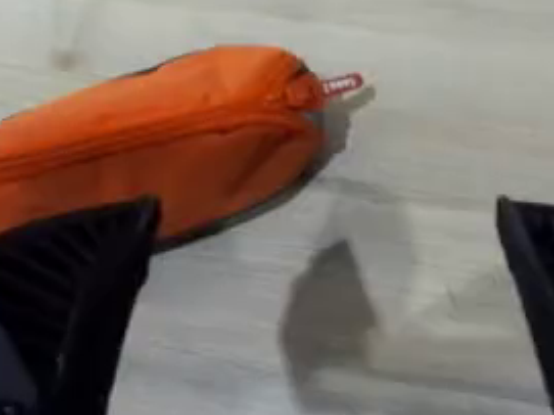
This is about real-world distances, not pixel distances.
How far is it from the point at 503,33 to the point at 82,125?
21.8 cm

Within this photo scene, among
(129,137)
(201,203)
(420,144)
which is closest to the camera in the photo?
(129,137)

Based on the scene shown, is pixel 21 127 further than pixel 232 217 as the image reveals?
No

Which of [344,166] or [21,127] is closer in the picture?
[21,127]

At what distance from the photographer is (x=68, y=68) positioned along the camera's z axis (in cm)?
43.0

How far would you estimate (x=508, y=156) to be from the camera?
1.236ft

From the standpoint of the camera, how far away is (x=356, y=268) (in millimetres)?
386

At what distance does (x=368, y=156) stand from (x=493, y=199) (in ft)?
0.222

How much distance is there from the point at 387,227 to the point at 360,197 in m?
0.021

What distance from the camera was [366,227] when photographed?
0.387 metres

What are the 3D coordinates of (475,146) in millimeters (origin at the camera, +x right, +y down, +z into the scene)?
(103, -32, 381)

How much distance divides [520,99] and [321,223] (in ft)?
0.400

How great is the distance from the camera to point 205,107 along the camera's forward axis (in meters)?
0.329

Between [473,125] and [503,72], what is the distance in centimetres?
3.3

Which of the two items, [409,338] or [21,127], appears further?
[409,338]

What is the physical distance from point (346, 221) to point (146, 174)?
109 millimetres

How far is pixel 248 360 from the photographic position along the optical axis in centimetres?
39.2

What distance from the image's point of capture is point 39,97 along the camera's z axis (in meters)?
0.431

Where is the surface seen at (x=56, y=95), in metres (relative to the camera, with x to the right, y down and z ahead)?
(-0.125, -0.064, 0.429)

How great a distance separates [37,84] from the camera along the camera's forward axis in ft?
1.418

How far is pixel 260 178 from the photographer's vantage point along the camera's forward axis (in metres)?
0.360

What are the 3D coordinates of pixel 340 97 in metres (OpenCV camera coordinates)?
(0.034, -0.060, 0.397)

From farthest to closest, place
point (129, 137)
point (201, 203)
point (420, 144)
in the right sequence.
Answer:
point (420, 144) > point (201, 203) > point (129, 137)
